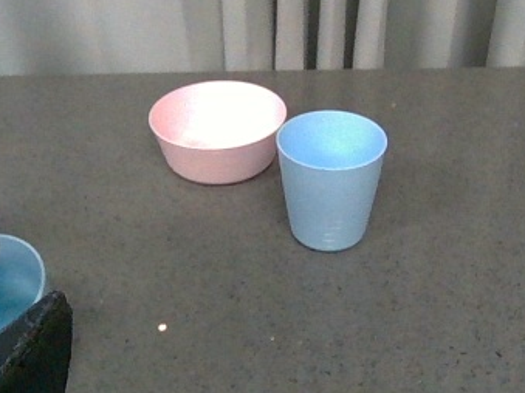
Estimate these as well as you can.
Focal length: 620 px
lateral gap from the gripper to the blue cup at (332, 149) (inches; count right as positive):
+1.4
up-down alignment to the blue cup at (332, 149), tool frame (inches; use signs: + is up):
-6.1
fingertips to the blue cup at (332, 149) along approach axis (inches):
13.4
